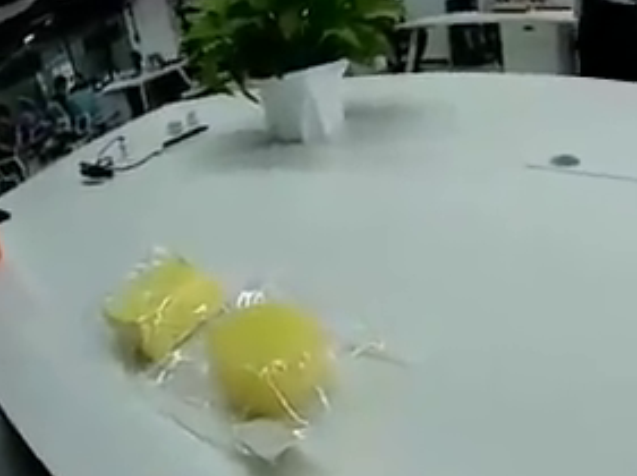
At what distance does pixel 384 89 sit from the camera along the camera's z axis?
1096 millimetres

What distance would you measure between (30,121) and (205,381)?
6244 mm

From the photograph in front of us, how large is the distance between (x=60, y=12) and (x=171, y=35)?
1631 millimetres

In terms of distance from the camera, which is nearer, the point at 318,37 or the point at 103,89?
the point at 318,37

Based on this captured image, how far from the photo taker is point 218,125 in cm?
116.2

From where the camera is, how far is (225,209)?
63.6 centimetres

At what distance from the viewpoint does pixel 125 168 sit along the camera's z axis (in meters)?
1.04

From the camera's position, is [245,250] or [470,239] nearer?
[470,239]

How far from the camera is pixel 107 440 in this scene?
31.2 centimetres

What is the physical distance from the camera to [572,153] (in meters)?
0.56

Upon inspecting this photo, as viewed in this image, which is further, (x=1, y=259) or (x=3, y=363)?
(x=1, y=259)

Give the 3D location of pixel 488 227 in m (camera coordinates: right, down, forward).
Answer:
(0.163, -0.012, 0.441)

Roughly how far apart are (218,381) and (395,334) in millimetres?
137

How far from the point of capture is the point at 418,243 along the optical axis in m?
0.44

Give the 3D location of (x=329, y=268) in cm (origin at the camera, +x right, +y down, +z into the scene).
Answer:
(1.0, 2.8, 44.2)

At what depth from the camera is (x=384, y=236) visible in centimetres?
47.1

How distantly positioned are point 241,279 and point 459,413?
0.27 m

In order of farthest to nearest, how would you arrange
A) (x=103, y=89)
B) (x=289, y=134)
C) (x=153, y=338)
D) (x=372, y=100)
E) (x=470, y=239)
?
1. (x=103, y=89)
2. (x=372, y=100)
3. (x=289, y=134)
4. (x=470, y=239)
5. (x=153, y=338)

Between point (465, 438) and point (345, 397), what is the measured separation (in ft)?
0.28

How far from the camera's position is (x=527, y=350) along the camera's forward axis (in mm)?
292

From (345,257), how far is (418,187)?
0.16 m

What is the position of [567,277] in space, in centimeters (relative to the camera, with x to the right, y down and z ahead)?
(19.9, 2.8, 34.6)

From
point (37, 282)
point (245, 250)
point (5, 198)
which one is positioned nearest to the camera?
point (245, 250)
